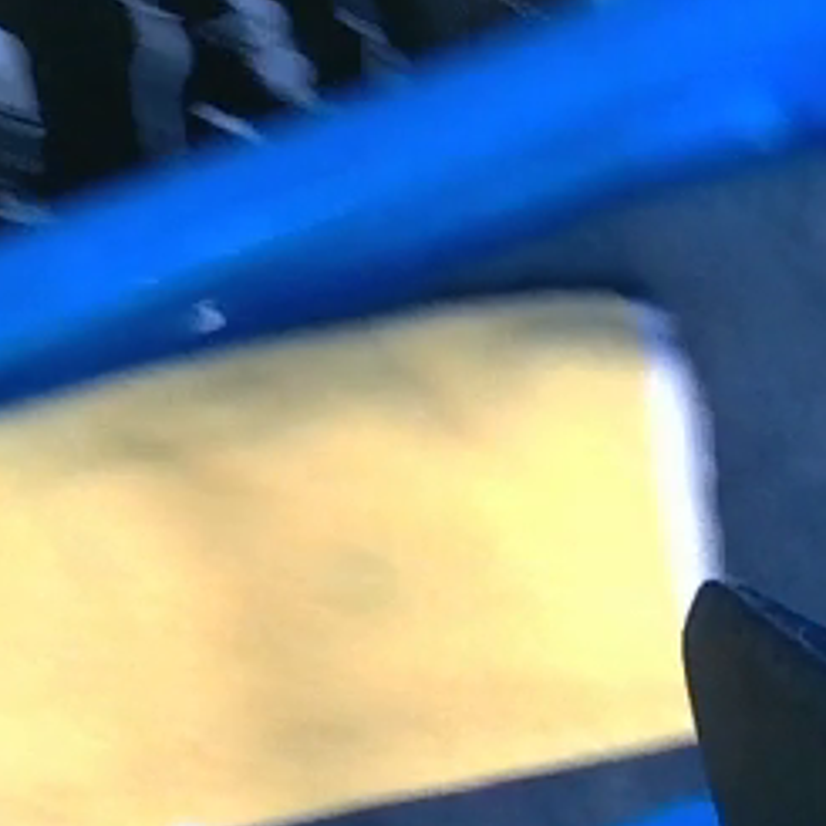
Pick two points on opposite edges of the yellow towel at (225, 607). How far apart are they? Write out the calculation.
True size: about 12.4 cm
Opposite edges: (175, 366), (271, 824)
Size in the image = sqrt((271 - 175)^2 + (824 - 366)^2) = 468 px
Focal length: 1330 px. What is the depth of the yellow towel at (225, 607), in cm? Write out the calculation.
Distance = focal length * true size / size in the image = 1330 * 12.4 / 468 = 35.2 cm
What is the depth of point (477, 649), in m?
0.33
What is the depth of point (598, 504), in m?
0.32
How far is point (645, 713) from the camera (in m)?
0.33
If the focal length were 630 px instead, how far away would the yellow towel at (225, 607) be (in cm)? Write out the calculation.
Distance = focal length * true size / size in the image = 630 * 12.4 / 468 = 16.7 cm
